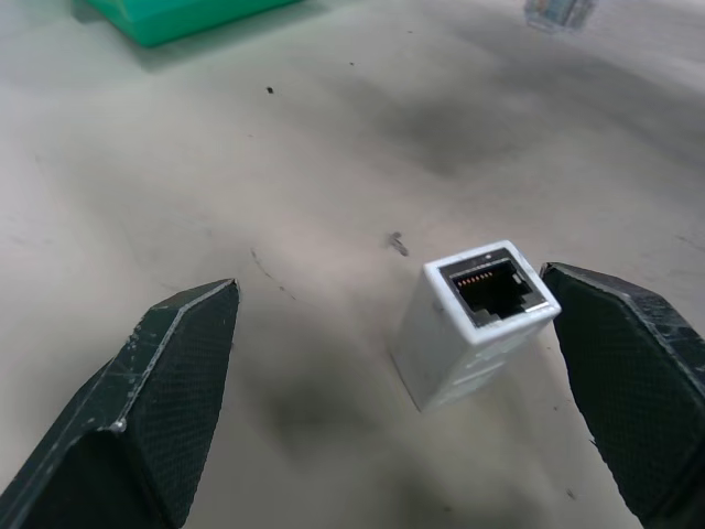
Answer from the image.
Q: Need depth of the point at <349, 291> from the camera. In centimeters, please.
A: 11.4 cm
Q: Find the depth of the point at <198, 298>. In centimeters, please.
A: 8.2 cm
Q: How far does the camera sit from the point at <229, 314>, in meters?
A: 0.096 m
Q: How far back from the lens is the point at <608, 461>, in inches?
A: 3.0 in
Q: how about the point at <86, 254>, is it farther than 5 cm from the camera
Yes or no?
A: Yes
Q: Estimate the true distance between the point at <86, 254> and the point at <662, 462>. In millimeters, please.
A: 134 mm
